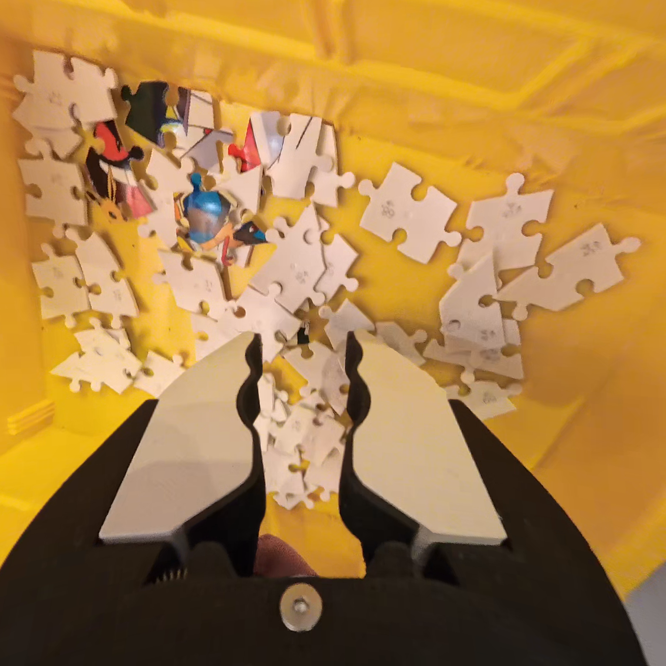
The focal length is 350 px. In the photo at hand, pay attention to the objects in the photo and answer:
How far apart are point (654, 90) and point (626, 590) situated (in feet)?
0.52

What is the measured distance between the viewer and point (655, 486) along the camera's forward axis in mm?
121

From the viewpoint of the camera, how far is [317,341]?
0.524 feet

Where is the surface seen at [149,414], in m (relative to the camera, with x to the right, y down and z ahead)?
(-0.047, 0.021, 0.083)

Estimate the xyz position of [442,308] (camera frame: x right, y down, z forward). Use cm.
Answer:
(4.3, -0.9, 14.8)

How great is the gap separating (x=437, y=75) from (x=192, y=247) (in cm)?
10.7

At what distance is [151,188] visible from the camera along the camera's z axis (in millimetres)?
148

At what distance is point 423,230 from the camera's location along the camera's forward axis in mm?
142

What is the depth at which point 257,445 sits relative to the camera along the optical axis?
77 mm

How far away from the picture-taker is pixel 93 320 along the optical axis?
0.543 feet

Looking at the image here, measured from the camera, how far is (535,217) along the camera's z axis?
5.41 inches

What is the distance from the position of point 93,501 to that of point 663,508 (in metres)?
0.16

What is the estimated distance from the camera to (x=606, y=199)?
0.440ft

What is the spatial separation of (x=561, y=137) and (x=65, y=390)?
0.24 m

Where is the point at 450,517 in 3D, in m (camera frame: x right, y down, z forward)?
(0.021, 0.034, 0.064)

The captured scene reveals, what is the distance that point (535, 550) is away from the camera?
6.0cm

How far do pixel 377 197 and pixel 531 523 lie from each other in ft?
0.38
